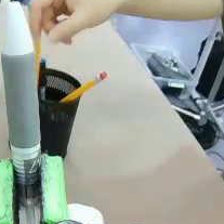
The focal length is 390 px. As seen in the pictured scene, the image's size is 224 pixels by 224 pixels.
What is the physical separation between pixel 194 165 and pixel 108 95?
0.653 feet

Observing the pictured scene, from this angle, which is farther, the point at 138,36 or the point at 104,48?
the point at 138,36

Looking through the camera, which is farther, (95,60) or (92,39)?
(92,39)

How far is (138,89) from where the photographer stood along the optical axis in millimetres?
739

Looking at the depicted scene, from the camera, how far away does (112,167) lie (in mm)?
530

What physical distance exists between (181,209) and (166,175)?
0.204 feet

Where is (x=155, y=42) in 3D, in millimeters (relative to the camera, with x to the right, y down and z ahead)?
(389, -595, 3399)

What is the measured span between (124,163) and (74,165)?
7.3cm

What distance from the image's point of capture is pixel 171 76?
2588 mm

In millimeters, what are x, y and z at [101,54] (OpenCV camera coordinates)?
(-21, -120, 825)

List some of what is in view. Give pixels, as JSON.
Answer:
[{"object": "grey pen", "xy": [22, 82]}]

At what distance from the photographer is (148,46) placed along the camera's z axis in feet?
10.206

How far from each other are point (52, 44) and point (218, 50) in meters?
1.931

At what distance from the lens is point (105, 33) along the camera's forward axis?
93.4 centimetres

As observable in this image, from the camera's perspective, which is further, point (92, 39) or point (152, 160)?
point (92, 39)

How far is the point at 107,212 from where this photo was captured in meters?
0.458

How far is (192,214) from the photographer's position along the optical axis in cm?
49.4

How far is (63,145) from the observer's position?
19.32 inches
